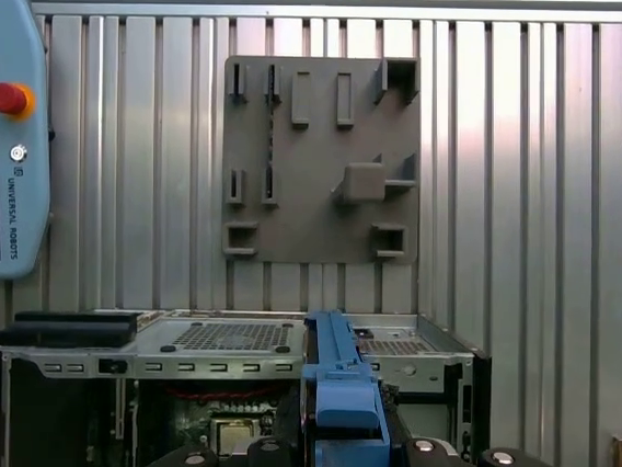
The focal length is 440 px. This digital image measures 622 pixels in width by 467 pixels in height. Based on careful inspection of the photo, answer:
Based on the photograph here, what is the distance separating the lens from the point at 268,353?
0.981 feet

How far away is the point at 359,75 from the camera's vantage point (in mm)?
457

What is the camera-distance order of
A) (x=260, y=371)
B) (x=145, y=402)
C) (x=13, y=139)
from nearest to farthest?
(x=260, y=371), (x=145, y=402), (x=13, y=139)

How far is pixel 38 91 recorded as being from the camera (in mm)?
418

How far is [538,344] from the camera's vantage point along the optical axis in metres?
0.469

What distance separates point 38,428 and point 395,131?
0.420 metres

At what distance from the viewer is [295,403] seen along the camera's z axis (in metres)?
0.142

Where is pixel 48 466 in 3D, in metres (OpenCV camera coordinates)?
(-0.218, 0.194, 0.355)

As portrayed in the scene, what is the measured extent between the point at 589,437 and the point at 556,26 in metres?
0.454

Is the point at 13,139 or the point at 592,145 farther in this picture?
the point at 592,145

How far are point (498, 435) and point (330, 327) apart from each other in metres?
0.356

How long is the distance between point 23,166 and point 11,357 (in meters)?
0.208

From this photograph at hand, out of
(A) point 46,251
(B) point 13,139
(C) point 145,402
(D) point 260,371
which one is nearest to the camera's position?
(D) point 260,371

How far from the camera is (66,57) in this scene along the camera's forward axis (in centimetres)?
45.9

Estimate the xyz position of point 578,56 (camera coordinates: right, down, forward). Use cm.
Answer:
(29.3, -19.4, 47.2)

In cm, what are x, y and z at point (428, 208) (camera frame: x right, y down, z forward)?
(12.6, -2.6, 46.7)

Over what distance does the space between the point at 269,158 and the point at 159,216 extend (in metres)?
0.134

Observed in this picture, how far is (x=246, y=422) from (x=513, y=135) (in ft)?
1.359

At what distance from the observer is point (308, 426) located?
13.2 centimetres

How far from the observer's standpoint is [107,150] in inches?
18.07

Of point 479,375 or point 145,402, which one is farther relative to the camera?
point 145,402

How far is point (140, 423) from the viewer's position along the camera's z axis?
0.380 m

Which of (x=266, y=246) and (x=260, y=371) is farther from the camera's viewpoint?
(x=266, y=246)
